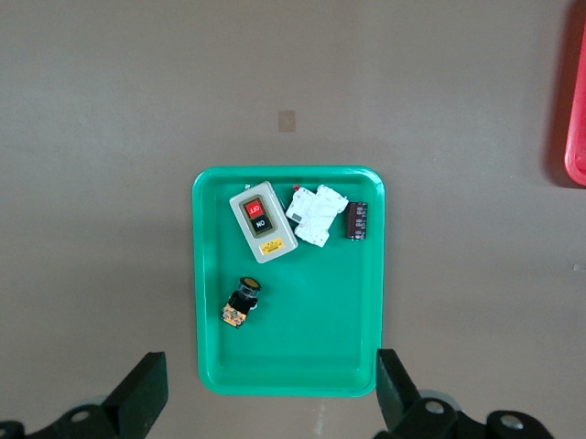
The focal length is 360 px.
Tool tip moves 0.22 m along its heading. Still short of the green tray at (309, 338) afterwards? Answer yes or no.
Yes
Is the pointing axis of your fingers within 0.02 m of the button at (261, 223)? Answer yes or no.
No
please estimate depth for the button at (261, 223)
(in metres)
Approximately 0.461 m
How much left-right adjustment before the fingers are lined up with the green tray, in metres?
Right 0.031 m
